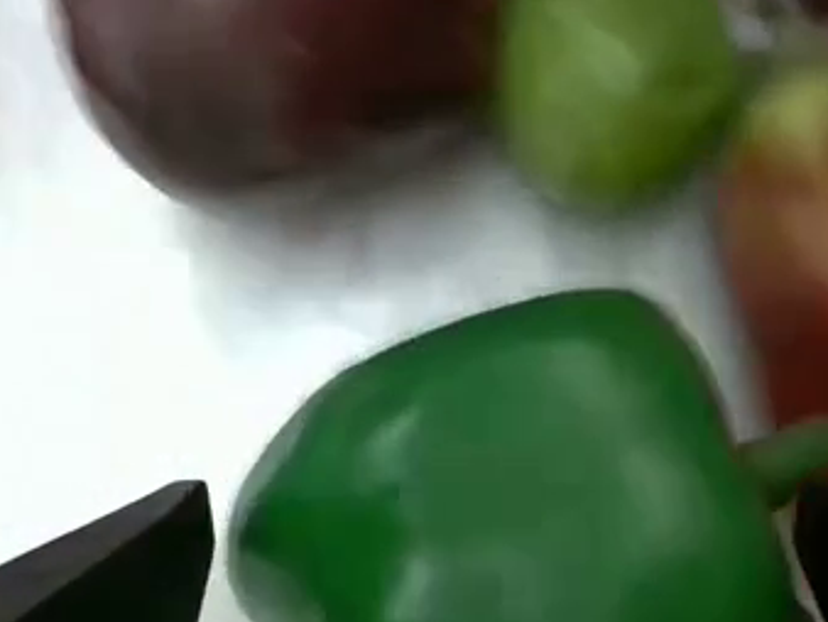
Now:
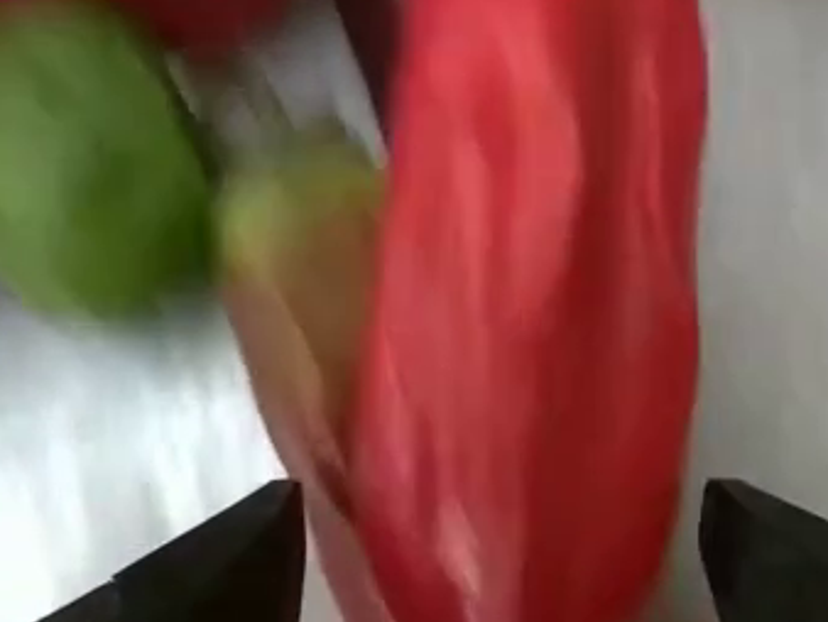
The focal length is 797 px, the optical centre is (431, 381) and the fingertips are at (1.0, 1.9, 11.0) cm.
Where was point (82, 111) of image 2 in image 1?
[665, 8]
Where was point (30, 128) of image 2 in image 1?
[629, 15]
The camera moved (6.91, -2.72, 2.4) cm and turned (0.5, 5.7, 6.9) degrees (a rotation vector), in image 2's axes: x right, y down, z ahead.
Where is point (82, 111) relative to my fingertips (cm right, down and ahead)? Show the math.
Same point in image 1: (665, 8)
Lens distortion: small
With the camera's turn undone = (665, 8) rotated by (-0.5, -5.7, -6.9) degrees = (536, 4)
Shift in x = 536 - 82 = 454 px
Pixels from centre = 536 - 431 = 105 px
Depth = (focal length * move right - pixels from centre * move ahead) / shift = (797 * 6.91 - 105 * 2.4) / 454 = (5507.27 - 252) / 454 = 5255.27 / 454 = 11.6 cm
Right of the camera = (x - centre x) * depth / focal length = (82 - 431) * 11.6 / 797 = -5.1 cm
Down from the camera = (y - centre y) * depth / focal length = (111 - 381) * 11.6 / 797 = -3.9 cm
From the fingertips = (right, down, depth) - fingertips = (-5.1, -3.9, 11.6) - (1.0, 1.9, 11.0) = (-6.1, -5.8, 0.6) cm
If I closed now, would that point be between the fingertips? no
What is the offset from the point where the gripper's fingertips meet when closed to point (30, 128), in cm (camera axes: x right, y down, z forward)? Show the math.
Same point in image 1: (629, 15)
Lens distortion: small
With the camera's turn undone = (629, 15) rotated by (-0.5, -5.7, -6.9) degrees = (502, 13)
Shift in x = 502 - 30 = 472 px
Pixels from centre = 502 - 431 = 71 px
Depth = (focal length * move right - pixels from centre * move ahead) / shift = (797 * 6.91 - 71 * 2.4) / 472 = (5507.27 - 170.4) / 472 = 5336.87 / 472 = 11.3 cm
Right of the camera = (x - centre x) * depth / focal length = (30 - 431) * 11.3 / 797 = -5.7 cm
Down from the camera = (y - centre y) * depth / focal length = (128 - 381) * 11.3 / 797 = -3.6 cm
From the fingertips = (right, down, depth) - fingertips = (-5.7, -3.6, 11.3) - (1.0, 1.9, 11.0) = (-6.7, -5.5, 0.3) cm
If I closed now, would that point be between the fingertips? no
